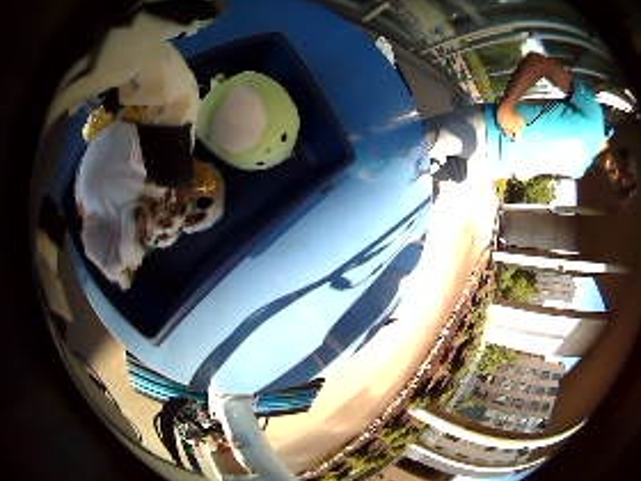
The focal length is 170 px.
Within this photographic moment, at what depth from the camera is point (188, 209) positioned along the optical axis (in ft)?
0.529

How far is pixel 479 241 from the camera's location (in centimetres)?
379.6

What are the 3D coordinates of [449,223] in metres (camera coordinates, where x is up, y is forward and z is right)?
(0.237, 2.577, 2.315)

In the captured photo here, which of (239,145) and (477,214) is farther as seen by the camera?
(477,214)

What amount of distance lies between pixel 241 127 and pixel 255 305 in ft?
0.929

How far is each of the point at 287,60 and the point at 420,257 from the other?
0.695m

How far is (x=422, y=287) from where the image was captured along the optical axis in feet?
7.490

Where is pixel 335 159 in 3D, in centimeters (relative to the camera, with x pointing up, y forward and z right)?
(12.5, 24.7, 2.1)

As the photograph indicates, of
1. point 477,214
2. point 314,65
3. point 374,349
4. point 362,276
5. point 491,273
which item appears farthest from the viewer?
point 491,273

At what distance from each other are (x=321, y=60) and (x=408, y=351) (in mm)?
3647

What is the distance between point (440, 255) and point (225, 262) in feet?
10.158

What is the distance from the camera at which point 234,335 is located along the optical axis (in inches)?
11.51

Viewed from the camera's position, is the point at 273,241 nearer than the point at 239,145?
No

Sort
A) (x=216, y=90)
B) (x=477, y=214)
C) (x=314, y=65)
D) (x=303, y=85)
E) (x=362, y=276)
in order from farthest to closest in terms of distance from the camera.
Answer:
(x=477, y=214), (x=362, y=276), (x=314, y=65), (x=303, y=85), (x=216, y=90)

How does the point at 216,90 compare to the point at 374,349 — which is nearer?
the point at 216,90

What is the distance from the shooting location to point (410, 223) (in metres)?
0.520

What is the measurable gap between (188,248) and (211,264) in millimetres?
73

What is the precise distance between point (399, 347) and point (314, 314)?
271.9 cm

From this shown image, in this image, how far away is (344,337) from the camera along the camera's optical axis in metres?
0.450

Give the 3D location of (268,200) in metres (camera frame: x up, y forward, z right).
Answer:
(0.062, 0.268, -0.083)

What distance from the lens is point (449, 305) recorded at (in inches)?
130.83

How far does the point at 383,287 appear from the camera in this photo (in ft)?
1.629

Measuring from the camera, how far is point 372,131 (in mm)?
361
